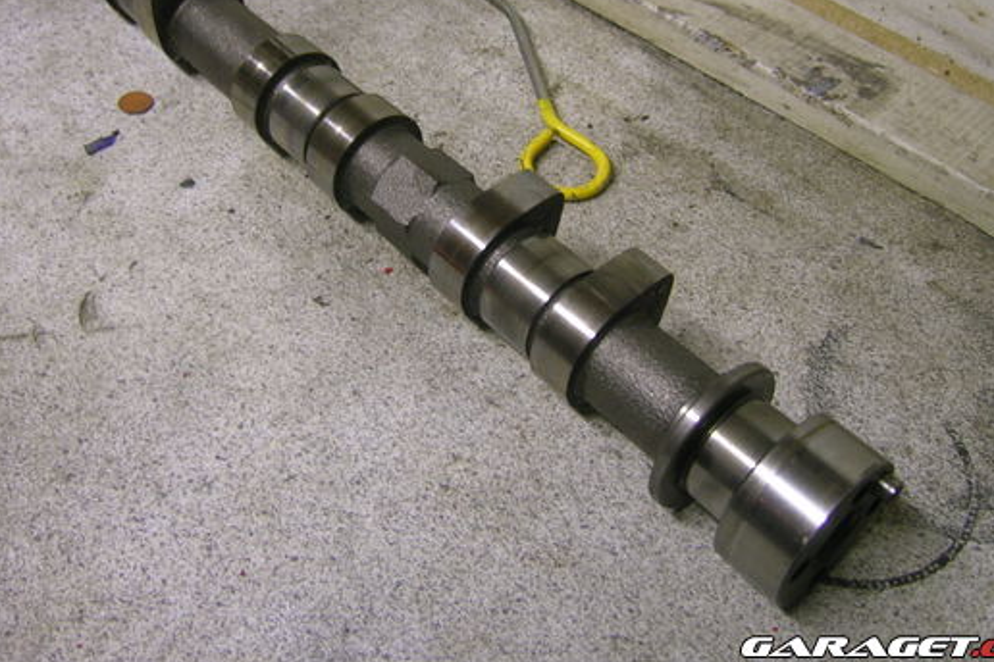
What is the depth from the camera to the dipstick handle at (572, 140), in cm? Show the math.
Opposite edges: (536, 103), (614, 177)
True size parallel to the image plane ≈ 3.4 cm
Size in the image = √((614 - 536)² + (177 - 103)²) = 108 px
Focal length ≈ 1210 px
Distance = focal length · true size / size in the image = 1210 · 3.4 / 108 = 38.1 cm
